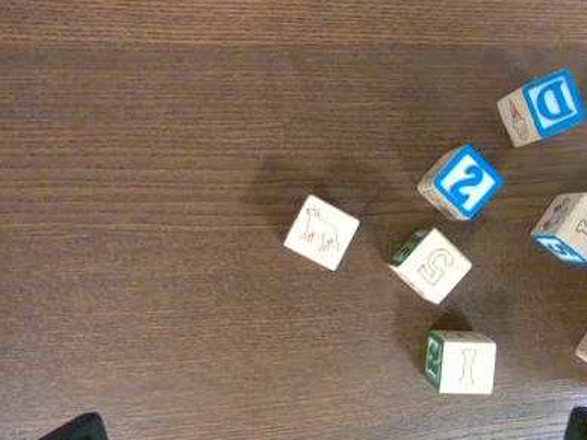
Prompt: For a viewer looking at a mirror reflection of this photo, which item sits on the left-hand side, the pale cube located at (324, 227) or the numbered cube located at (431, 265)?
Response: the numbered cube

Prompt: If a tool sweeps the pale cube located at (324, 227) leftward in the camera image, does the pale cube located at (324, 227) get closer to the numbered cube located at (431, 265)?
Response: no

